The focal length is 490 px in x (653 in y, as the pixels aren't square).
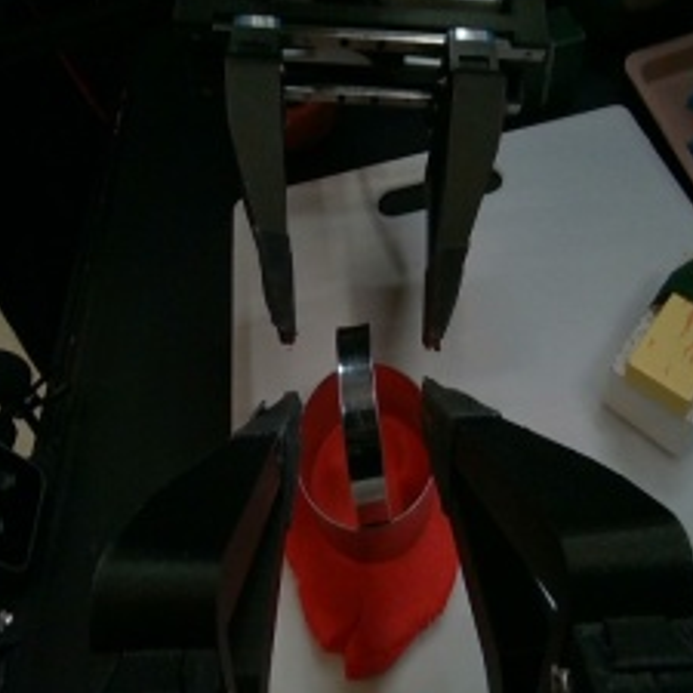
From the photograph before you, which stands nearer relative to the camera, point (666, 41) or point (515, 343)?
point (515, 343)

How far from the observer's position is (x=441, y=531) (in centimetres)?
20.5

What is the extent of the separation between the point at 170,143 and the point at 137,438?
0.725 ft

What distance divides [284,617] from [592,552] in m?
0.157

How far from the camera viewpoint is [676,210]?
28.5 centimetres

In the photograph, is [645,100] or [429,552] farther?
[645,100]

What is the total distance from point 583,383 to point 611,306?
0.044 metres

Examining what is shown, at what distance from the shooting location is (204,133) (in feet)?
1.315

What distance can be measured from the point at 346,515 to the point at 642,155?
0.259 metres

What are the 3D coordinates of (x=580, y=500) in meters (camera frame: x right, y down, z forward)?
(0.039, 0.019, 0.080)

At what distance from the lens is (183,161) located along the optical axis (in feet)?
1.260

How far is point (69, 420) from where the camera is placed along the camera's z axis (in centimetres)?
26.9

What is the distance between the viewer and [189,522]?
8.0cm

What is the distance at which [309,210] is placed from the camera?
1.089ft

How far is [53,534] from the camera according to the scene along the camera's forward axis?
0.236 metres

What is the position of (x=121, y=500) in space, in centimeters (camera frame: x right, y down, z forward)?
(-11.3, 5.8, 24.0)

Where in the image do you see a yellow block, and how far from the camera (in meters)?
[676,343], 0.203 meters

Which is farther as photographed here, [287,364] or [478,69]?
[287,364]
